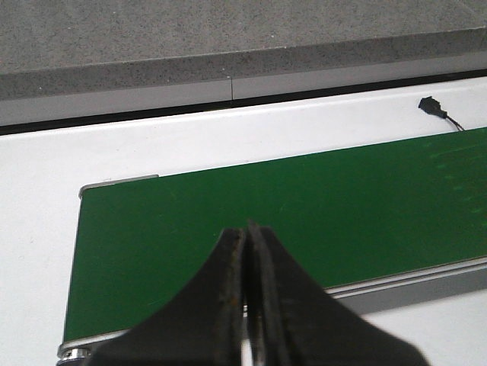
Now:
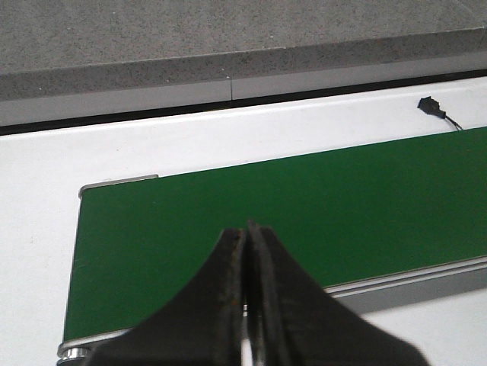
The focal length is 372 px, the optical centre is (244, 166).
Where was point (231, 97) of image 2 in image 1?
[232, 96]
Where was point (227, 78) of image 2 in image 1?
[228, 77]
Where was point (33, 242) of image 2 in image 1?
[33, 242]
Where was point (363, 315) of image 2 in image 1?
[364, 315]
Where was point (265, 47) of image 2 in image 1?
[266, 47]
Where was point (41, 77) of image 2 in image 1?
[41, 76]
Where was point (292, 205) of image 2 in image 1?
[293, 205]
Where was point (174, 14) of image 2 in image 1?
[175, 14]
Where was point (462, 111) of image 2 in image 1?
[463, 111]
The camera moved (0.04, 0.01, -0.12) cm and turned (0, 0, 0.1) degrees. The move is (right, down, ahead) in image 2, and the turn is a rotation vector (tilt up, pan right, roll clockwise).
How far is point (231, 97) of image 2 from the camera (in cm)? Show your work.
Match in image 1: (232, 96)
Lens distortion: small
With the camera's turn undone = (232, 96) rotated by (0, 0, -0.1) degrees = (232, 96)
Shift in x = 232 − 231 = 1 px, too small to triangulate
Estimated depth ≈ 57.3 cm
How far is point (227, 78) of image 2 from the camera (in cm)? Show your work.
Match in image 1: (228, 77)
Lens distortion: small
With the camera's turn undone = (228, 77) rotated by (0, 0, -0.1) degrees = (228, 77)
Shift in x = 228 − 227 = 1 px, too small to triangulate
Estimated depth ≈ 54.0 cm
